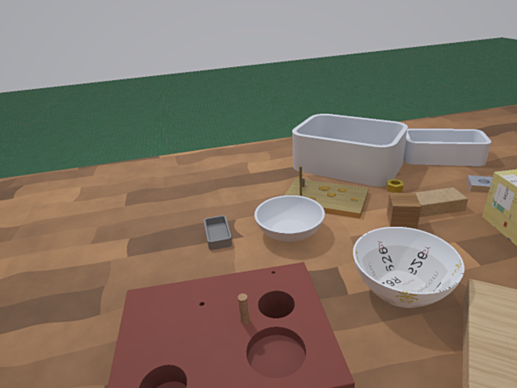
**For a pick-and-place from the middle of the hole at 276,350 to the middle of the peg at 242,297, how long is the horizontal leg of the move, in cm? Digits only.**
5

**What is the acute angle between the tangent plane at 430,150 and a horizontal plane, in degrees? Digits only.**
90

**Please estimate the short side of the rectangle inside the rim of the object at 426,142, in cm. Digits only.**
6

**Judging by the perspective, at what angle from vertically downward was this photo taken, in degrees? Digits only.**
61

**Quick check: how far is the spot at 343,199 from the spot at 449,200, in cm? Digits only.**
16

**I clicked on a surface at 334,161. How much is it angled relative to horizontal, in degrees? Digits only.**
90

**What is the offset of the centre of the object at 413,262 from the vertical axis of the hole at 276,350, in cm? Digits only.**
19

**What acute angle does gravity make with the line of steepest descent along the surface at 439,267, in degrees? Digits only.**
33

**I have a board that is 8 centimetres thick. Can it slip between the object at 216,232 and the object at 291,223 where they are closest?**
No

